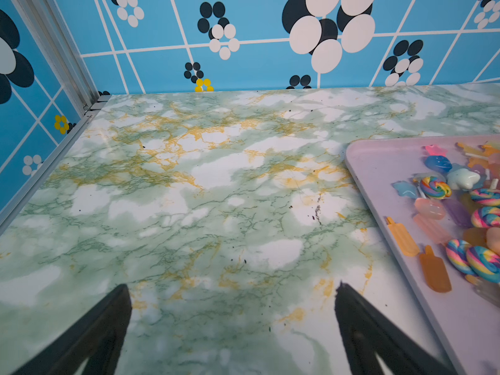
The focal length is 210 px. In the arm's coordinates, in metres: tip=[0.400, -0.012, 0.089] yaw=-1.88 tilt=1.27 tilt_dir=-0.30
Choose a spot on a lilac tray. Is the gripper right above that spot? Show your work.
Lilac tray: pixel (477, 331)
Going straight down, the gripper lands at: (231, 337)
Offset right in the image ≈ 0.172 m
Offset up in the image ≈ 0.000 m
Image right, in the arm's axes = (cos(yaw), sin(yaw)) = (cos(-1.88), sin(-1.88)) = (-0.304, -0.953)
Image up, in the arm's axes = (-sin(yaw), cos(yaw)) = (0.953, -0.304)
Move = offset right · image right + offset up · image up = 0.172 · (-0.304, -0.953) + 0.000 · (0.953, -0.304) = (-0.052, -0.164) m
New position = tip + move = (0.400, -0.012) + (-0.052, -0.164) = (0.348, -0.176) m
Length of the move = √((-0.052)² + (-0.164)²) = 0.172 m
Lined up (within 0.02 m)? 0.172 ≥ 0.02, so no
